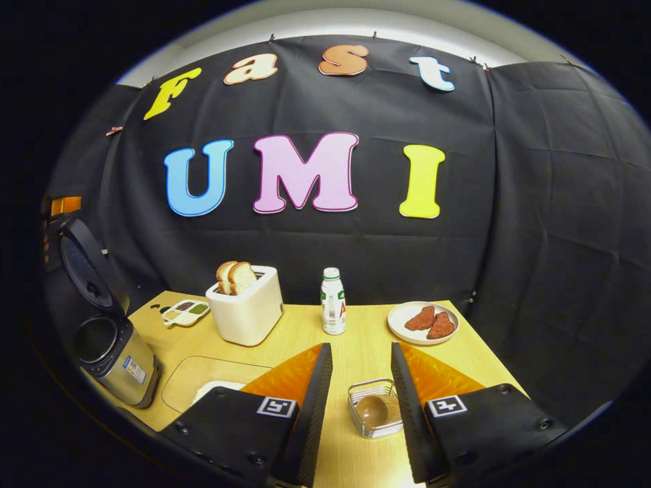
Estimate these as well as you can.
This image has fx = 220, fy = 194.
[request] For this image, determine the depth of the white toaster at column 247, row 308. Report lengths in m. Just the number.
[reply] 0.457
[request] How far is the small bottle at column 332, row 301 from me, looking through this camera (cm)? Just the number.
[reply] 50.3
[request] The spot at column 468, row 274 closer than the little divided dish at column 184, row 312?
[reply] No
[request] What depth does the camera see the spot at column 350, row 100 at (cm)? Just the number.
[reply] 63.9
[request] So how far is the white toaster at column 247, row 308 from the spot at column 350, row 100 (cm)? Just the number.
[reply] 82.2
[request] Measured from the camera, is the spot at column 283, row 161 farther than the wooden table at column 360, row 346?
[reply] Yes
